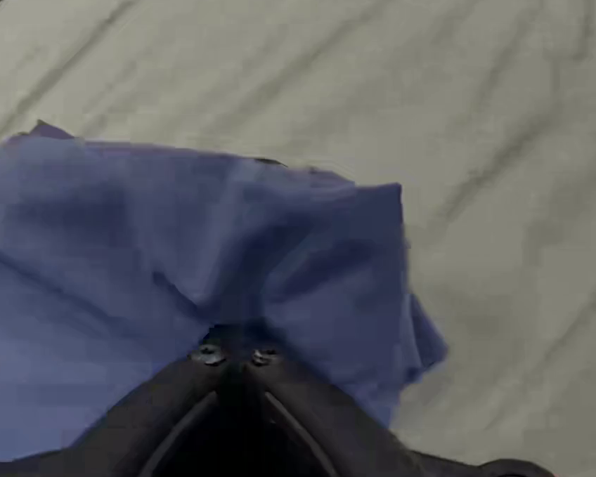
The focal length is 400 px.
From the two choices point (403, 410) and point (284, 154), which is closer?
point (403, 410)

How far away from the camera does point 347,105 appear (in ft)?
0.59

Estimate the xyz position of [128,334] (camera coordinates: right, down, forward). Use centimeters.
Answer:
(-5.0, 3.1, 11.3)

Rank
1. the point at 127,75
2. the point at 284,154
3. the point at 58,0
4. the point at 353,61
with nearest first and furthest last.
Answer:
the point at 284,154 < the point at 353,61 < the point at 127,75 < the point at 58,0

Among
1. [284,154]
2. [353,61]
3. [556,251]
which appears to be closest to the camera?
[556,251]

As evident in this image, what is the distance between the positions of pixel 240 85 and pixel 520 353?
188 mm

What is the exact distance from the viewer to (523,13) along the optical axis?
185mm

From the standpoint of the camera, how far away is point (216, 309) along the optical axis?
0.11 meters

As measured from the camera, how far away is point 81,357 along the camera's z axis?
4.38 inches

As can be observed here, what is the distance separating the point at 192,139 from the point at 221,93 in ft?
0.12

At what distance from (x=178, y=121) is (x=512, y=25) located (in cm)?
19.8

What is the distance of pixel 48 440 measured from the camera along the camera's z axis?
9.9cm

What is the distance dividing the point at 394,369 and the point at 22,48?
1.806ft

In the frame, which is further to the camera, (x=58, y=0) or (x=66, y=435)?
(x=58, y=0)

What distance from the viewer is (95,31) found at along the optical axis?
33.0 centimetres

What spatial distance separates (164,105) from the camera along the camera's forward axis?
219 mm

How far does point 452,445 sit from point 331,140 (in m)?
0.13

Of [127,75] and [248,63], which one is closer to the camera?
[248,63]

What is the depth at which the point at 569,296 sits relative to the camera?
115 mm

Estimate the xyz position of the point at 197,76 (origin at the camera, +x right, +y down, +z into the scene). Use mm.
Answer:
(-61, -100, 226)

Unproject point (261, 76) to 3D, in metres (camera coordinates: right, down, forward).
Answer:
(-0.020, -0.091, 0.210)

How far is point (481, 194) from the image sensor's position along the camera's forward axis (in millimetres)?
142

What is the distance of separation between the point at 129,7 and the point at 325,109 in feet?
0.98
